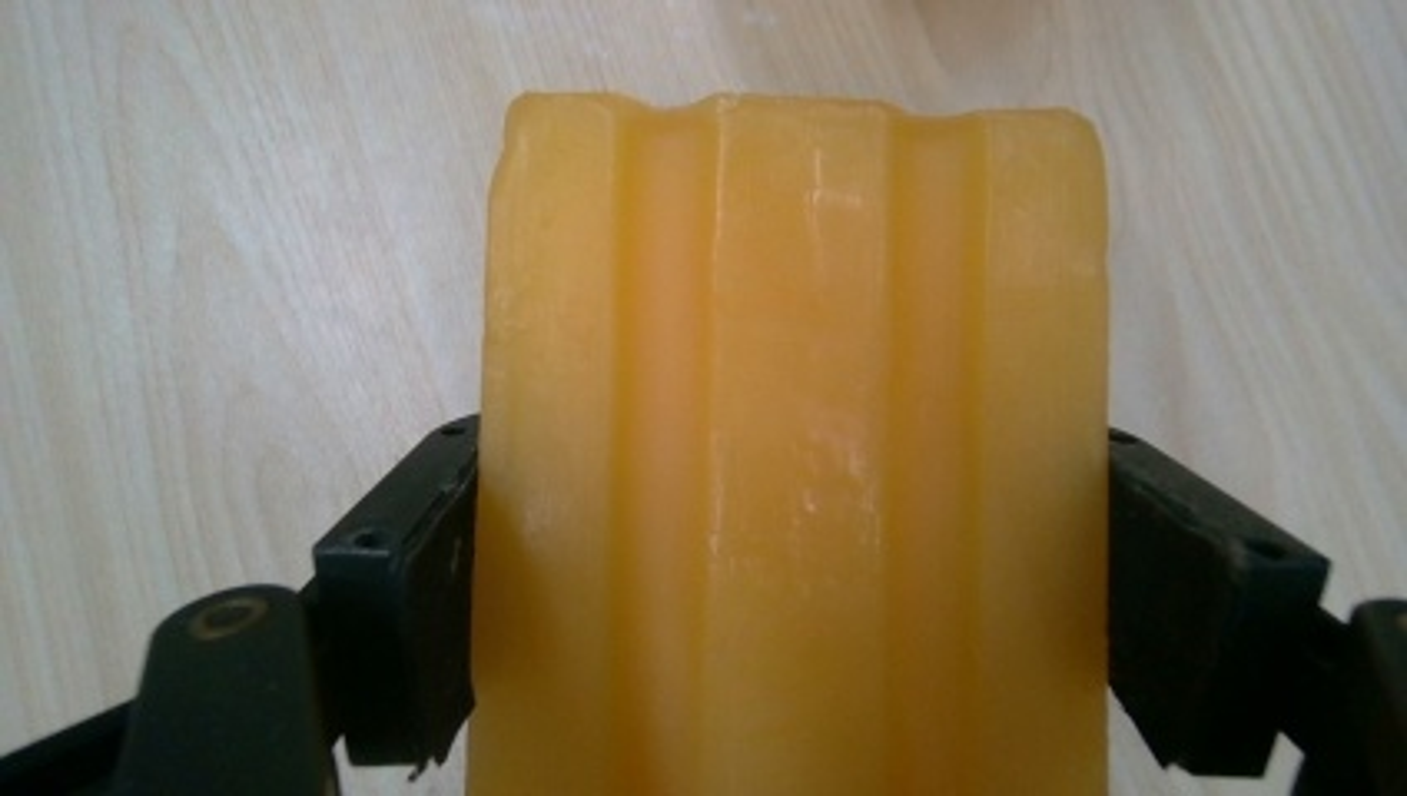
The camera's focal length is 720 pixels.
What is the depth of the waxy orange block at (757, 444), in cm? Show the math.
Physical size ~ 6.7 cm
Endpoints: (479, 444), (1106, 444)
Size in the image = 1106 - 479 = 627 px
Distance from the camera = focal length * physical size / size in the image = 720 * 6.7 / 627 = 7.7 cm
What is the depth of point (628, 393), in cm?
7.5
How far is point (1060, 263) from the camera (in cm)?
7.5
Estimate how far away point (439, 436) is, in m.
0.087
